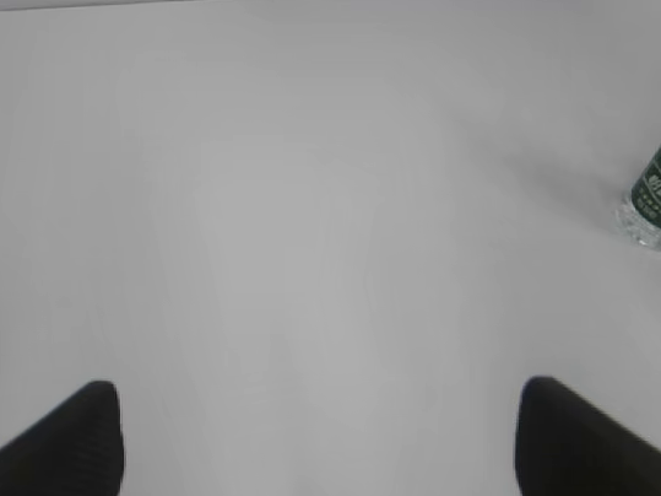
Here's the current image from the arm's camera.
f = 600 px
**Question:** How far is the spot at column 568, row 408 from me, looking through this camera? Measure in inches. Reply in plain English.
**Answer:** Seen from the camera, the spot at column 568, row 408 lies at a depth of 4.0 in.

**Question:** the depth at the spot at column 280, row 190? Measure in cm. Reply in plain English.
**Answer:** In this image, the depth of the spot at column 280, row 190 is roughly 46.3 cm.

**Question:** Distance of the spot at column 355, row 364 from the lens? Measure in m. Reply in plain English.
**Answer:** The spot at column 355, row 364 sits 0.374 m from the camera.

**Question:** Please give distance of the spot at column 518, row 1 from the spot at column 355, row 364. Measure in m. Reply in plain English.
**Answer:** The 3D distance between the spot at column 518, row 1 and the spot at column 355, row 364 comes to 0.488 m.

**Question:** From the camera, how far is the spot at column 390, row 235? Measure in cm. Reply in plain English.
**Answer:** The depth of the spot at column 390, row 235 is 44.2 cm.

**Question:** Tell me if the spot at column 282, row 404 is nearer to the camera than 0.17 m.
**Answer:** Nope

